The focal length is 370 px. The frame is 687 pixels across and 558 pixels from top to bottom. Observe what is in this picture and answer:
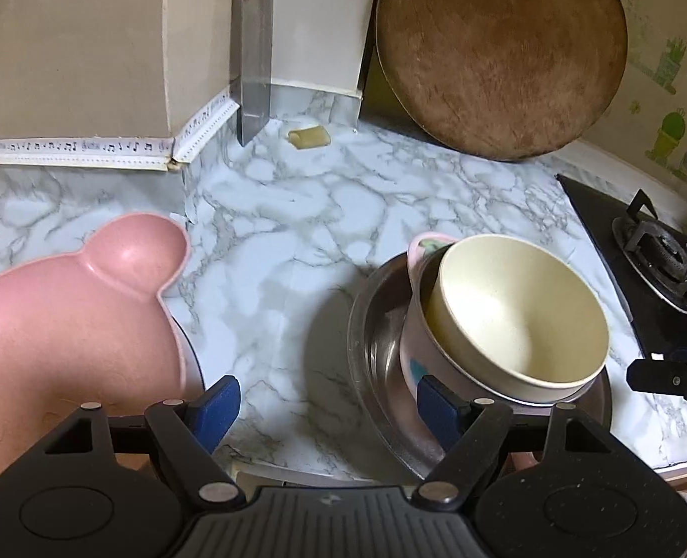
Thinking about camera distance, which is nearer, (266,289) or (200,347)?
(200,347)

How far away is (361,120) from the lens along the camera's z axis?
1.748 ft

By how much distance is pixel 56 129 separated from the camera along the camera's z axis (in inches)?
10.42

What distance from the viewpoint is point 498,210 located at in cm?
42.8

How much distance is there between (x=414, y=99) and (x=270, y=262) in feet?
1.042

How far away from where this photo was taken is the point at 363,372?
0.189 meters

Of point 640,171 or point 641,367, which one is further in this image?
point 640,171

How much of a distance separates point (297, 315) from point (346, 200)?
158 mm

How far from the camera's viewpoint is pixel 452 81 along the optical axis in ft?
1.431

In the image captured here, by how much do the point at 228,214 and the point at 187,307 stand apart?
11.2cm

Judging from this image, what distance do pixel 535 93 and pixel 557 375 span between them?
1.404 ft

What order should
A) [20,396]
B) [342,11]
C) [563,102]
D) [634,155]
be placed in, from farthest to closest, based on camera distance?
[634,155]
[563,102]
[342,11]
[20,396]

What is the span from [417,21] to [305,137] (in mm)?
208

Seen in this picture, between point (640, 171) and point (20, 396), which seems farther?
point (640, 171)

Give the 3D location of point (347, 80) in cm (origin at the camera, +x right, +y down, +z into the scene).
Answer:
(0.8, -26.8, 45.6)

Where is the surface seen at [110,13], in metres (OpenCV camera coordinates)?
(-0.174, -0.206, 0.191)

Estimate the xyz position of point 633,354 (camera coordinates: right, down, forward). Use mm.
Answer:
(311, 76, 306)

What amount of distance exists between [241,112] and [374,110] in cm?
22.8

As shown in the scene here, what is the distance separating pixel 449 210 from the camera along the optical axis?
404mm

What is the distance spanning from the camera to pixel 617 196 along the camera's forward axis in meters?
0.593

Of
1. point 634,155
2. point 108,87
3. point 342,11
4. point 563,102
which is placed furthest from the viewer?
point 634,155

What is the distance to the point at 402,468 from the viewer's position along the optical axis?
0.204 meters

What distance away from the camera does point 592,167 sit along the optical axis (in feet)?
2.021
